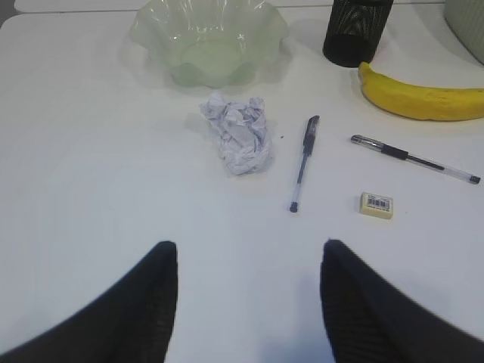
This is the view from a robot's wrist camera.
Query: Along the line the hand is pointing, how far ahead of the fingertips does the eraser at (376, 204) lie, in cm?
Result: The eraser at (376, 204): 25.8cm.
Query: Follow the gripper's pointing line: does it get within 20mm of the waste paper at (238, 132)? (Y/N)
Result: N.
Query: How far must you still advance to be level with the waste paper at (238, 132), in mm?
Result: I'd say 305mm.
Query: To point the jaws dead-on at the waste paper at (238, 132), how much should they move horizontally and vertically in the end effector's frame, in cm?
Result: Move 0.9cm to the left and 3.9cm down.
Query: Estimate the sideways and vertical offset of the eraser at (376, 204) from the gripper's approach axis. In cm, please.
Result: Move the gripper 13.9cm to the right and 10.5cm down.
